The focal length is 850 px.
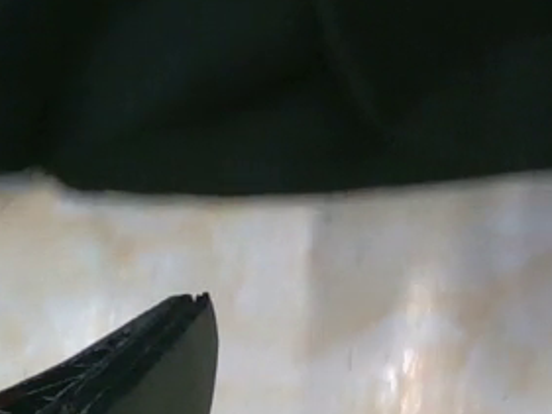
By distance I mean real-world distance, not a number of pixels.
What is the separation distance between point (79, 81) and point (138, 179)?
2.6 cm

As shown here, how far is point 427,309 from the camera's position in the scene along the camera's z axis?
0.195m

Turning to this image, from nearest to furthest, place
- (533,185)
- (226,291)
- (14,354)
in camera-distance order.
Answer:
1. (533,185)
2. (226,291)
3. (14,354)

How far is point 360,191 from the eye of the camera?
0.197 metres

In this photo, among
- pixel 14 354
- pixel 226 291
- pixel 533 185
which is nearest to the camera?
pixel 533 185

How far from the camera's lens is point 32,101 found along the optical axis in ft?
0.695

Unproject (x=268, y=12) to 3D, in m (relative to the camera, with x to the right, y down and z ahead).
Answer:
(-0.001, -0.043, 0.191)

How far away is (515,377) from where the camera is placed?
191 millimetres

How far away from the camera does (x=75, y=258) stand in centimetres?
22.2

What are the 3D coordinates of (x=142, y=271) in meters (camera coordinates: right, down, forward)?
(-0.031, 0.016, 0.217)

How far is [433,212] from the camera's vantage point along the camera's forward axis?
0.192m

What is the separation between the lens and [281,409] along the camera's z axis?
8.26 inches

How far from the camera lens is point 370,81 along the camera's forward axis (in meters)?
0.183

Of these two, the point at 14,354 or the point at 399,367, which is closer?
the point at 399,367

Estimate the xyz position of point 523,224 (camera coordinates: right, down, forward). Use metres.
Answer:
(0.056, 0.004, 0.186)

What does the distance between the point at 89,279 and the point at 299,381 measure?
5.8 centimetres

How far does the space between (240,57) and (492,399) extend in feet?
0.318

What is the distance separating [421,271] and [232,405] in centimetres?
5.8

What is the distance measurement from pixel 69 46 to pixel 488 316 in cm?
11.5

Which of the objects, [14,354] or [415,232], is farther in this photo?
[14,354]

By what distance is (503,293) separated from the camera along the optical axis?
0.620 ft
